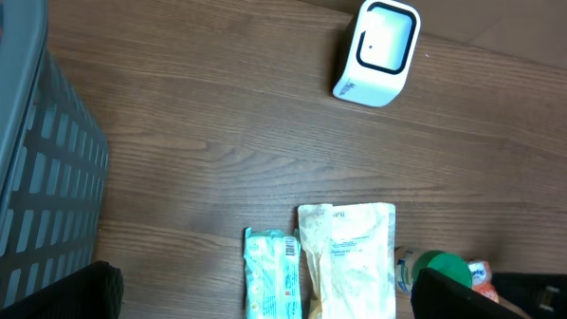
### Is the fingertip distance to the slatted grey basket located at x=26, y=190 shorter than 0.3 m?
yep

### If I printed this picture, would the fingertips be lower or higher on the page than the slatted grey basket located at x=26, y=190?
lower

